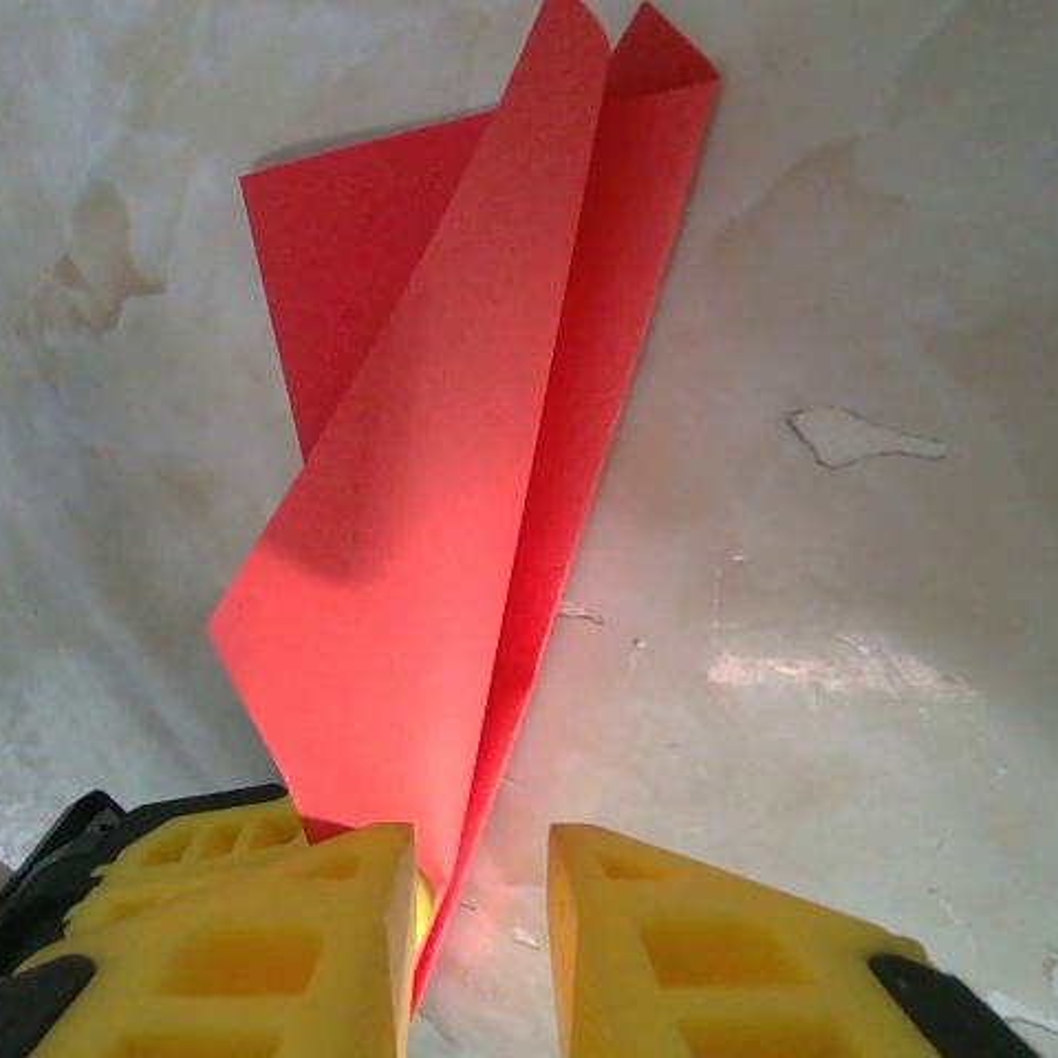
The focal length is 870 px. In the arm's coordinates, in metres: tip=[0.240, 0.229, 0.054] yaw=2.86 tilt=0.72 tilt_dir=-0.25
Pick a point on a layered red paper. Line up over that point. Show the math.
Layered red paper: at (466, 270)
Where the gripper would land: (692, 678)
Offset right in the picture: about -0.027 m
Offset up in the picture: about 0.056 m
Picture right, in the arm's axes = (cos(yaw), sin(yaw)) = (cos(2.86), sin(2.86)) = (-0.961, 0.278)
Picture up, in the arm's axes = (-sin(yaw), cos(yaw)) = (-0.278, -0.961)
Move = offset right * picture right + offset up * picture up = -0.027 * (-0.961, 0.278) + 0.056 * (-0.278, -0.961) = (0.010, -0.061) m
Goal = tip + move = (0.240, 0.229) + (0.010, -0.061) = (0.250, 0.168) m
Distance to move = sqrt(0.010^2 + (-0.061)^2) = 0.062 m
Lined up before the move (within 0.02 m)? 0.062 >= 0.02, so no
